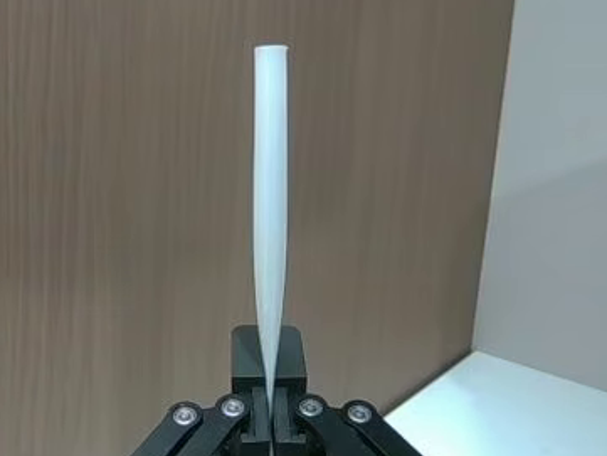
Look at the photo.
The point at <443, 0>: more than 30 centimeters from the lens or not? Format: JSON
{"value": true}

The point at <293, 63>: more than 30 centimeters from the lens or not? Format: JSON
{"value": true}

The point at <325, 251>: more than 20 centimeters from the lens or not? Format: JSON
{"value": true}

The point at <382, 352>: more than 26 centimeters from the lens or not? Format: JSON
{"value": true}

